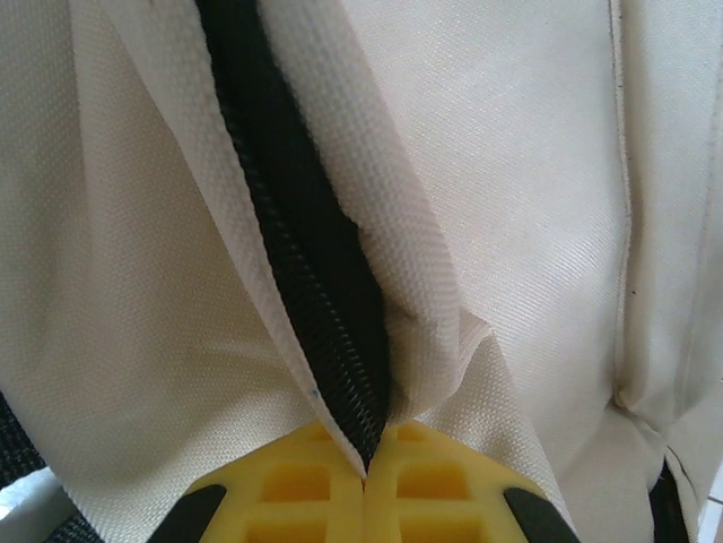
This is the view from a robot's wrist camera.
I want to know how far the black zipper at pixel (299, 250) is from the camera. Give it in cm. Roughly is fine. 7cm
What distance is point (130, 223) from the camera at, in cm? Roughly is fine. 9cm
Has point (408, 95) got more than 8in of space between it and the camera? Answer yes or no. no
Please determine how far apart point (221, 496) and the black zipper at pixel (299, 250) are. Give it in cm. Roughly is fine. 4cm
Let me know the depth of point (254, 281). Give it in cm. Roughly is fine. 7cm
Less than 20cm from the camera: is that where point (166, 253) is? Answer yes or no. yes
